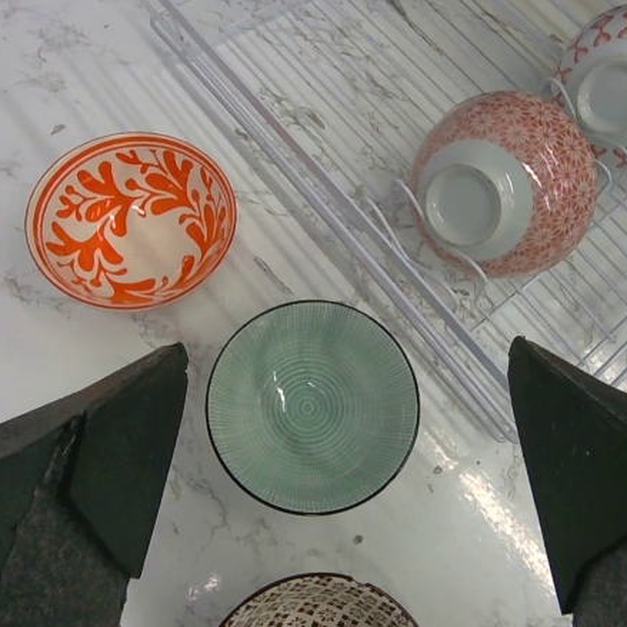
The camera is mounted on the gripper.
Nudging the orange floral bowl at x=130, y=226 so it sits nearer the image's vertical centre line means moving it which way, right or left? right
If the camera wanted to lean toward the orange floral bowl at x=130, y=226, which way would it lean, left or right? left
